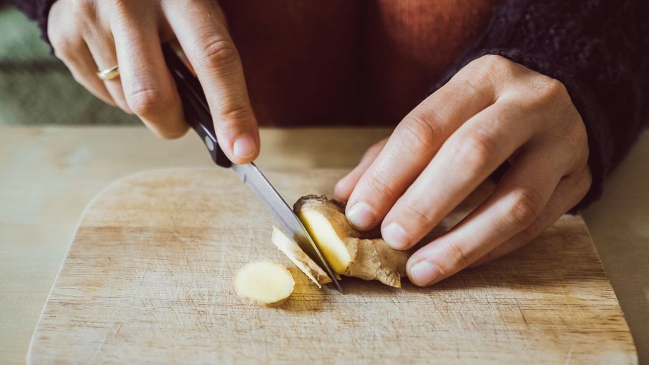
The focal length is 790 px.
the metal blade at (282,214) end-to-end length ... 7.9 cm
